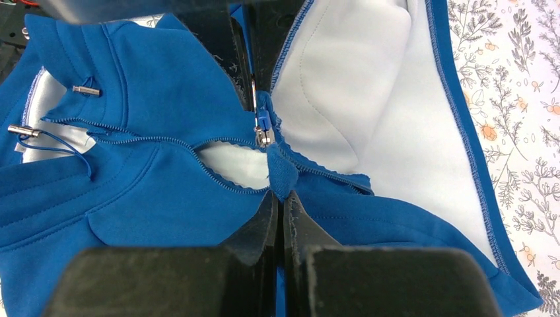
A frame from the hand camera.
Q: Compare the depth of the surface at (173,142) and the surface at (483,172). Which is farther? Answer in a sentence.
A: Depth comparison of the surface at (173,142) and the surface at (483,172): the farther is the surface at (483,172).
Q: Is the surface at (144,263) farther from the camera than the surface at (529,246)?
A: no
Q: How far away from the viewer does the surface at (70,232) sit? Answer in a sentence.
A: The camera sees the surface at (70,232) at a depth of 9.8 inches.
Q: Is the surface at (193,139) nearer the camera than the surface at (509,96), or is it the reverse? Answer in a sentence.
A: In this photo, of the surface at (193,139) and the surface at (509,96), the one closer to the camera is the surface at (193,139).
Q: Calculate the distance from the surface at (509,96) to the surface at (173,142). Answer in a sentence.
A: The surface at (173,142) lies at a distance from the surface at (509,96) of about 16.3 inches.
